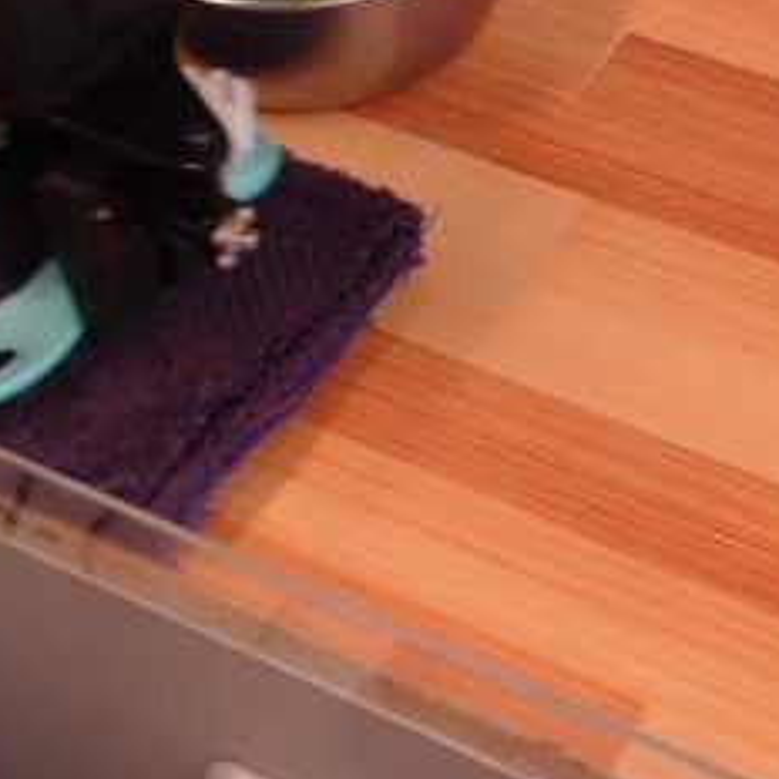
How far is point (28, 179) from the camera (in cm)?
44.6
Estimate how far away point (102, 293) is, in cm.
42.6
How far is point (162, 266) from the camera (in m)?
0.44
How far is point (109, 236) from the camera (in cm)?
40.9
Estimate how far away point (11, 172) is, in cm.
44.2
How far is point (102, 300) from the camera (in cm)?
42.8
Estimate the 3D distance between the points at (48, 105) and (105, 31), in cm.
1.9
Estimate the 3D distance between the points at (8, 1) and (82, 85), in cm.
2.7
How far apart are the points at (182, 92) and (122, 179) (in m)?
0.02
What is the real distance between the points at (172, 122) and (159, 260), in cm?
5.6
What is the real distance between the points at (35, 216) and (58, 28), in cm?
7.2
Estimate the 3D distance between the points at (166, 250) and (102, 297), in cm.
2.0
